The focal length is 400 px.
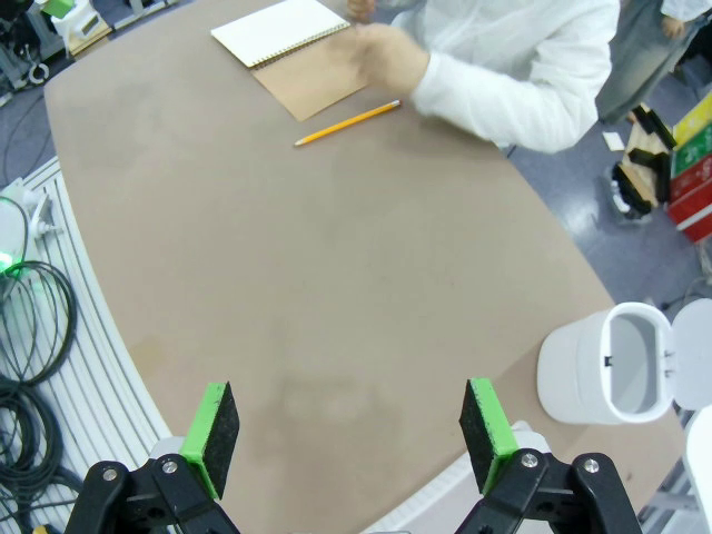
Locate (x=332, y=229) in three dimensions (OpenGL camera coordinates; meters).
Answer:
(-0.030, 0.060, -0.511)

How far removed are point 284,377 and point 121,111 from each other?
1.610ft

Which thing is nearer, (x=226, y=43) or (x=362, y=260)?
(x=362, y=260)

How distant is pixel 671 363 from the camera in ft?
1.18

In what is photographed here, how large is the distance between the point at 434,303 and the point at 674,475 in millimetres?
1898

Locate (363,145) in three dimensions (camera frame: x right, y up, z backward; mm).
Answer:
(11, 187, -555)

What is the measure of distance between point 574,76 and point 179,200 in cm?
57.8

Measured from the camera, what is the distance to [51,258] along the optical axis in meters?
0.60

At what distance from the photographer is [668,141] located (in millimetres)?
1864

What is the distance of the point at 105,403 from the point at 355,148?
1.812 feet

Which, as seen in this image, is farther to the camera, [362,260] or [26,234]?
[26,234]

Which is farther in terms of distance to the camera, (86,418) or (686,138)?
(686,138)

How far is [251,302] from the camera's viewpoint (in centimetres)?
47.3

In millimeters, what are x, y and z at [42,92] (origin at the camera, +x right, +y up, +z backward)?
(-1682, 990, -1536)

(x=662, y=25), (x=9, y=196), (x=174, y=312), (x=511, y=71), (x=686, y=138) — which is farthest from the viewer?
(x=686, y=138)

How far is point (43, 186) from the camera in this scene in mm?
634

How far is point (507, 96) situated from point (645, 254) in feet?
5.66

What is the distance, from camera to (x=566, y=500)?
0.270 feet

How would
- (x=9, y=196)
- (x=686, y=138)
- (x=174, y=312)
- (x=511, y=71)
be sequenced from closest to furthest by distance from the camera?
(x=174, y=312)
(x=511, y=71)
(x=9, y=196)
(x=686, y=138)

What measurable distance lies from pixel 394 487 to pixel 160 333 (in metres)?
0.33

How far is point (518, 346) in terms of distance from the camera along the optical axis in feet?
1.61

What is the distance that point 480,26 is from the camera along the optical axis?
529 mm

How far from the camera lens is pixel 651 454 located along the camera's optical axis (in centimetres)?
45.8
